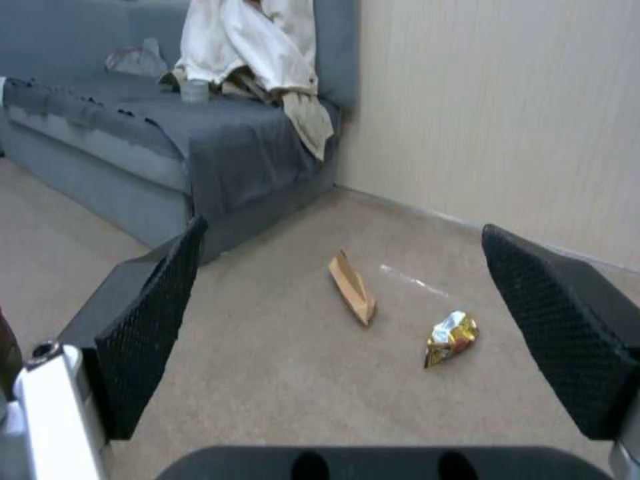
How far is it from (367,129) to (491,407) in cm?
88.9

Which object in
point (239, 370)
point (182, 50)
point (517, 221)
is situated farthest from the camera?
point (182, 50)

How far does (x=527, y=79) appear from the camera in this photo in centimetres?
95.5

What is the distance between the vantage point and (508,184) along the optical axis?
3.438ft

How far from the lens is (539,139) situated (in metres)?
0.98

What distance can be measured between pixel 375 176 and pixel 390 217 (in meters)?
0.17

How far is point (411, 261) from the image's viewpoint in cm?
93.8

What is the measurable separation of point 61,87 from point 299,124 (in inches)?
31.15

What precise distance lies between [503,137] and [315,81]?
61.6 centimetres

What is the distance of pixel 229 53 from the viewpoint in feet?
3.57

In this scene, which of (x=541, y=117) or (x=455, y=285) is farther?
(x=541, y=117)

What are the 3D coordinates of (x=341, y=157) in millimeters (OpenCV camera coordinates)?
(87, -262, 1347)

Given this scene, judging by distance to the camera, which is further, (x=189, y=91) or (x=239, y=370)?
(x=189, y=91)

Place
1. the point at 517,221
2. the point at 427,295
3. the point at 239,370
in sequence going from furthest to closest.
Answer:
the point at 517,221 → the point at 427,295 → the point at 239,370

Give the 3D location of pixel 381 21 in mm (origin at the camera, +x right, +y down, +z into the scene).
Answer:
(214, -578, 1135)

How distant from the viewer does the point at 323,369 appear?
2.021 ft

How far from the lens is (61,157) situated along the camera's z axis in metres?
1.14

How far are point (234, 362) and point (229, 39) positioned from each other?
2.712 feet

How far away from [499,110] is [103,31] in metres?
1.75

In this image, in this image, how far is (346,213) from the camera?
1181 millimetres

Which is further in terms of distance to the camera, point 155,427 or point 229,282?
point 229,282

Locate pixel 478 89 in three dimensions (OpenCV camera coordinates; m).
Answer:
(0.503, -0.365, 1.029)

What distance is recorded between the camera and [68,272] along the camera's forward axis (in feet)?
2.74
